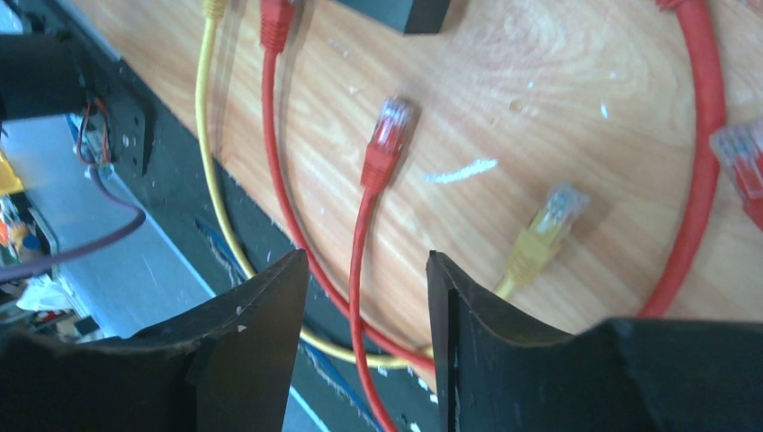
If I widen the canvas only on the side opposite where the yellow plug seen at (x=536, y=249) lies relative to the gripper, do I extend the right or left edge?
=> left
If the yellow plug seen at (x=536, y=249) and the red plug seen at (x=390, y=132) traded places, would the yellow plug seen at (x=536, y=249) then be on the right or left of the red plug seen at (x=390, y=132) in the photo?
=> left
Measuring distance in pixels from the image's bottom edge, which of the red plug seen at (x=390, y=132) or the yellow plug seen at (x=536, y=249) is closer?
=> the yellow plug
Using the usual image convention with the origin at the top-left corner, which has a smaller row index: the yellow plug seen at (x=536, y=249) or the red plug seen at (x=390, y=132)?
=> the red plug
